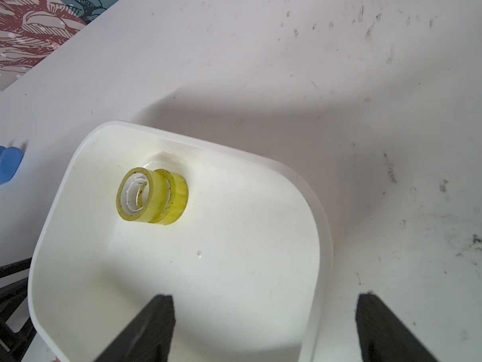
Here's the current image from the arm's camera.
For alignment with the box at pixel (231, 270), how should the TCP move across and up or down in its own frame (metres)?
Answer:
0.027 m to the left / 0.091 m down
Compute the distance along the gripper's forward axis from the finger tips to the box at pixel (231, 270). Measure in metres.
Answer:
0.095 m
